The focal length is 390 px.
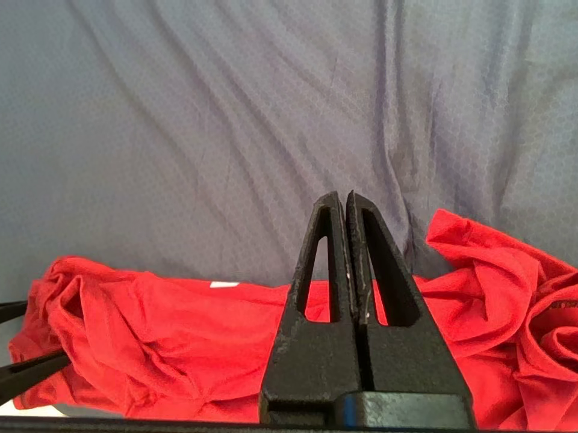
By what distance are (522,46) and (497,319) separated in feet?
0.877

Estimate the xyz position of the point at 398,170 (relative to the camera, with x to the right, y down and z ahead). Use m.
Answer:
(0.101, -0.043, 0.357)

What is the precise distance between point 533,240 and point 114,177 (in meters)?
0.417

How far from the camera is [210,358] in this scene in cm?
34.0

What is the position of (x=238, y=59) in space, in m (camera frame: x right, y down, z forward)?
(-0.055, -0.172, 0.429)

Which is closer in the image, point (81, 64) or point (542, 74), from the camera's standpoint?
point (542, 74)

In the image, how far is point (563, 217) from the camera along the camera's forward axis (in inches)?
12.33

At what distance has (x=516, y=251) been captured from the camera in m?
0.292

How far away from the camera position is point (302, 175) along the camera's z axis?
382 millimetres

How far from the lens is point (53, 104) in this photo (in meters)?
0.479

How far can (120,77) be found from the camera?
0.461 metres

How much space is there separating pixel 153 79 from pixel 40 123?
0.497 ft

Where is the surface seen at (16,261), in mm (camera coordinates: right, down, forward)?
(-297, 49, 436)

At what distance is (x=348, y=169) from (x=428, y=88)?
0.111m

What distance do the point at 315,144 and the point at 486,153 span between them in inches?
6.26

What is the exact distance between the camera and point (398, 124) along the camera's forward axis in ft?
1.202

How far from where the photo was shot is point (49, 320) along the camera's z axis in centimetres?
37.4

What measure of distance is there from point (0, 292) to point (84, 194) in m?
0.138

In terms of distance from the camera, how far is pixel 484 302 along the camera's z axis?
10.94 inches

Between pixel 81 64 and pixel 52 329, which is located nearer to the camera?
pixel 52 329

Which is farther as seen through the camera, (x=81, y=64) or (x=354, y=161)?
(x=81, y=64)
